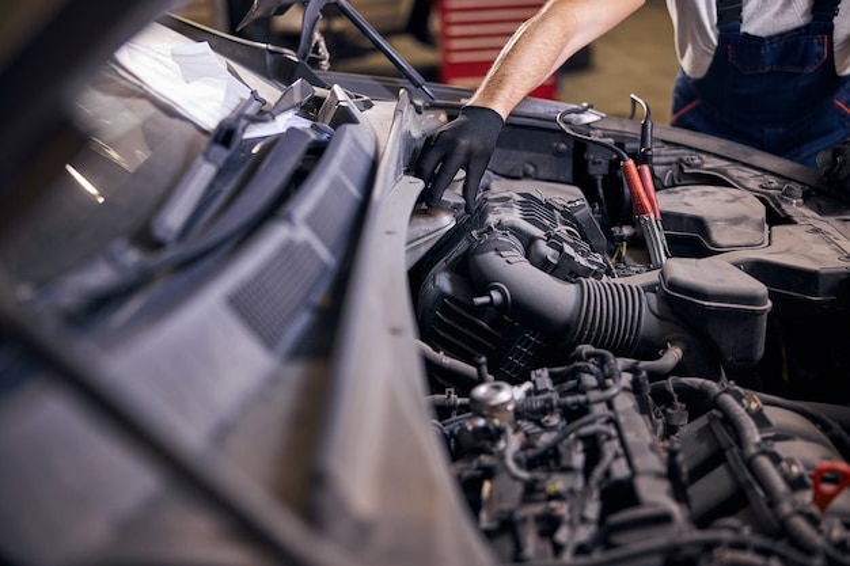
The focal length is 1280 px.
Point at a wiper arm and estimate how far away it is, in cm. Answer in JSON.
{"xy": [182, 253], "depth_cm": 135.1}
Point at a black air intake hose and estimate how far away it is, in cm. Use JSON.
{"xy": [569, 302], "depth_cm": 176.1}
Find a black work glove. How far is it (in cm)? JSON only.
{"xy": [459, 154], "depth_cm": 193.0}
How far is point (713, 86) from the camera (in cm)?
247.7
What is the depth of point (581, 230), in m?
2.06
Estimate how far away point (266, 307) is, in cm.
135.2
